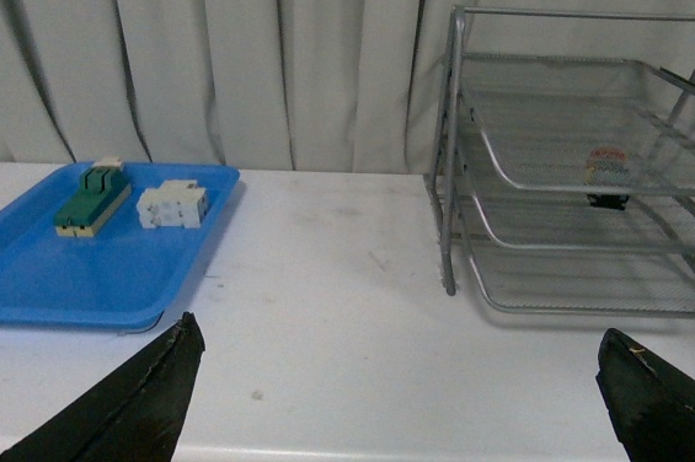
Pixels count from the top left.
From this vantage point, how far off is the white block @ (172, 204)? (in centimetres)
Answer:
The white block @ (172, 204) sits about 60.1 cm away.
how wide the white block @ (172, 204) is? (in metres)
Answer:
Something like 0.086 m.
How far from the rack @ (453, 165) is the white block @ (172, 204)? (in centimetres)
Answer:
Looks like 33.8 cm.
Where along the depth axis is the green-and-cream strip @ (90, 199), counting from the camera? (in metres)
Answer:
The green-and-cream strip @ (90, 199) sits about 0.622 m away.
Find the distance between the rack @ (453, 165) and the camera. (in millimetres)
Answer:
529 mm or so.
